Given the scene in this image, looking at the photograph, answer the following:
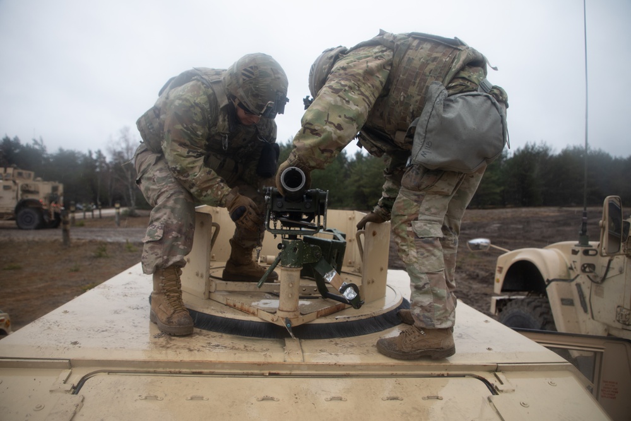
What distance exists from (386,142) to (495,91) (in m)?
0.66

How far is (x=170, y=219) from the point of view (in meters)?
2.61

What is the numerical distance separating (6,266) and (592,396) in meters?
11.7

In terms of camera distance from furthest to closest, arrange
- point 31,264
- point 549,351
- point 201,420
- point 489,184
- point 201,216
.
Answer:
point 489,184 → point 31,264 → point 201,216 → point 549,351 → point 201,420

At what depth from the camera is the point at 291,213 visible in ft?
7.87

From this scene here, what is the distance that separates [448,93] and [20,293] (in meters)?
8.44

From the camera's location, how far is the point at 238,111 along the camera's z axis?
2.97m

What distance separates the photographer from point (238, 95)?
111 inches

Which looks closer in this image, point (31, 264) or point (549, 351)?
point (549, 351)

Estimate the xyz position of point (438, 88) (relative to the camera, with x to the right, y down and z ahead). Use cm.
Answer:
(58, -57, 220)

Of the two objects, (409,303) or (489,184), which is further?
(489,184)

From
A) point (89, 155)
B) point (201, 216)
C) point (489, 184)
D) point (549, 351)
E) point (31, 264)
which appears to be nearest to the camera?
point (549, 351)

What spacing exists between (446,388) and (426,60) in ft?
5.03

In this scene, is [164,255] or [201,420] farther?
[164,255]

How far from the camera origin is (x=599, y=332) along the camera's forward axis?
362 centimetres

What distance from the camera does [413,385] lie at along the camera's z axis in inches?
79.1

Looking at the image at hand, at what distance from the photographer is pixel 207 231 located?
2.84 m

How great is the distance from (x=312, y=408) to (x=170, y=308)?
3.46ft

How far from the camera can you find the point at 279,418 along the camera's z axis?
5.72ft

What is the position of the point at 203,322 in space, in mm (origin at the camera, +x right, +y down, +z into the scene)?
(-614, 612, 2576)

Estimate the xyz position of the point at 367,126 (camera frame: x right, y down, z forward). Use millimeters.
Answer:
(301, -485, 2715)

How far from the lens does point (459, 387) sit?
2002mm

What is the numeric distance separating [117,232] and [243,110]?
1598 centimetres
